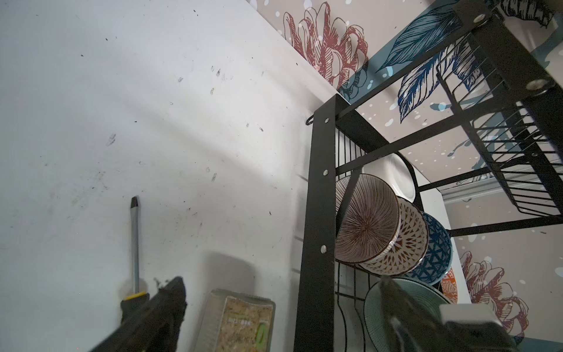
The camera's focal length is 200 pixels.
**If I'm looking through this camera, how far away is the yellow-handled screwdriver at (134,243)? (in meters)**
0.167 meters

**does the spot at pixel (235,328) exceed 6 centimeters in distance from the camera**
Yes

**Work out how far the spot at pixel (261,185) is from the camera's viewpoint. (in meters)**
0.269 meters

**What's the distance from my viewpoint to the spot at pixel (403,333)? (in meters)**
0.075 meters

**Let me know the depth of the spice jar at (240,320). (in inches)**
6.0 inches

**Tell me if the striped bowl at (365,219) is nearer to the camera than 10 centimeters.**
No

